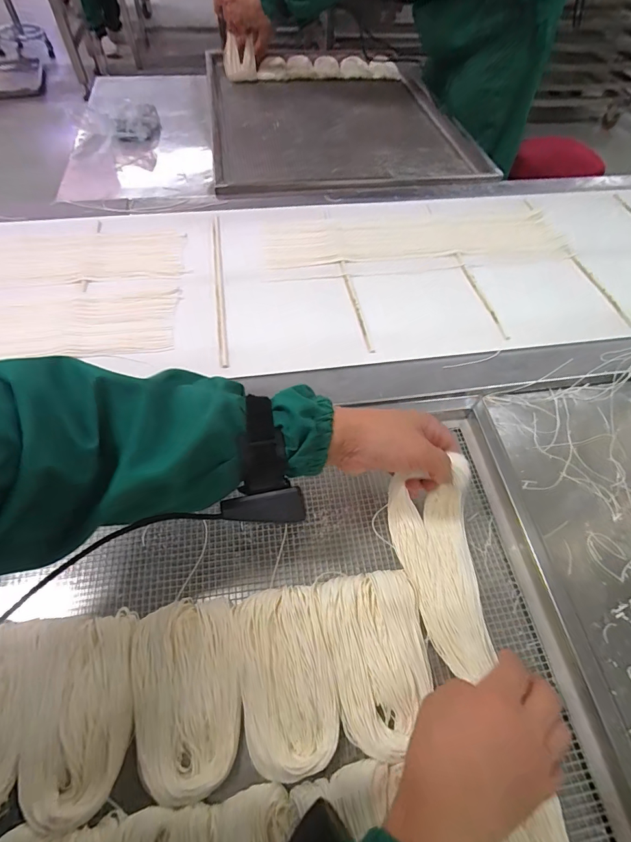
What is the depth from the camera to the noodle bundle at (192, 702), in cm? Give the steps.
Edges: (180, 600), (190, 804)
Physical size across the line of sight ≈ 17.9 cm
Size in pixels = √((190 − 180)² + (804 − 600)²) = 204 px
Focal length ≈ 390 px
Depth = focal length × physical size / size in pixels = 390 × 17.9 / 204 = 34.2 cm
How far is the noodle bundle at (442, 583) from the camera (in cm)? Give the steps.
Edges: (449, 453), (481, 679)
Physical size across the line of sight ≈ 22.1 cm
Size in pixels = √((481 − 449)² + (679 − 453)²) = 228 px
Depth = focal length × physical size / size in pixels = 390 × 22.1 / 228 = 37.8 cm
